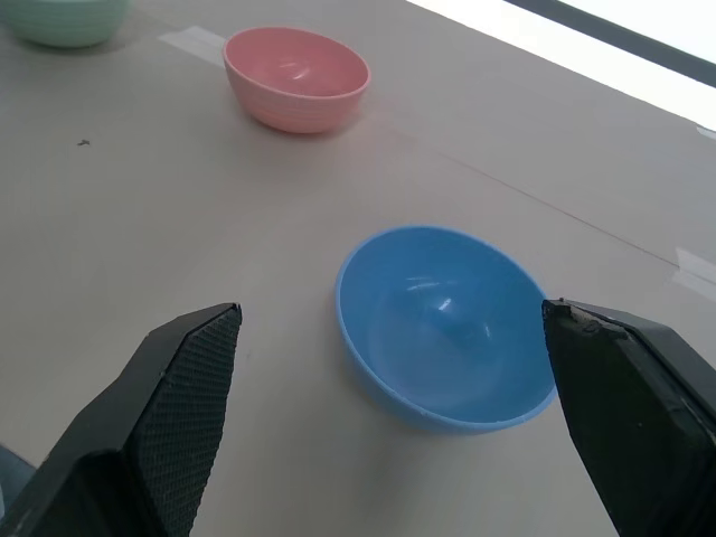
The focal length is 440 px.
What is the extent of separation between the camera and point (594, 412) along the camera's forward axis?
78 mm

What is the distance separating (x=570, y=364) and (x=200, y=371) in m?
0.071

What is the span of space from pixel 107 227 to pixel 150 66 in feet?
0.705

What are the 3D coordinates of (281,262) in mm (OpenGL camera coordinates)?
(-48, 4, -297)

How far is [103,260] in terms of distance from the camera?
0.271 m

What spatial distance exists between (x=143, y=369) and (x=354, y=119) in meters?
0.399

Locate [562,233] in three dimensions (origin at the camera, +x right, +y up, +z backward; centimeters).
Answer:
(18.6, 3.1, -38.9)

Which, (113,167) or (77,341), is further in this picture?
(113,167)

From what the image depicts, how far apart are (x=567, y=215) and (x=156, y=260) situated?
0.353 metres

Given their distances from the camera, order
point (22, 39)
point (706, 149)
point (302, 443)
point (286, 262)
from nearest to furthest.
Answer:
point (302, 443) < point (286, 262) < point (22, 39) < point (706, 149)

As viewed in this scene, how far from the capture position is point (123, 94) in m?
0.385

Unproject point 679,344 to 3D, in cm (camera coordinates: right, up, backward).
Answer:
(5.2, -1.2, -7.0)

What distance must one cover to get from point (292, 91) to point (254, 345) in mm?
264

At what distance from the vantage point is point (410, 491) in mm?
216

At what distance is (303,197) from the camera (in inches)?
13.53

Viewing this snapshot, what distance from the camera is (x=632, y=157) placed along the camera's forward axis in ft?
1.704

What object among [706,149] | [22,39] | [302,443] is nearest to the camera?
[302,443]

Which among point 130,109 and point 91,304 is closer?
point 91,304

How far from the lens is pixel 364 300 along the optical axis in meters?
0.251

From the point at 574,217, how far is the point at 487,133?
133 millimetres

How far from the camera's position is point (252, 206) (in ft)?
1.069

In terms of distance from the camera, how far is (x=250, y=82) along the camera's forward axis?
0.334 m

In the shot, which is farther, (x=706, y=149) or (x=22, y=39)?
(x=706, y=149)
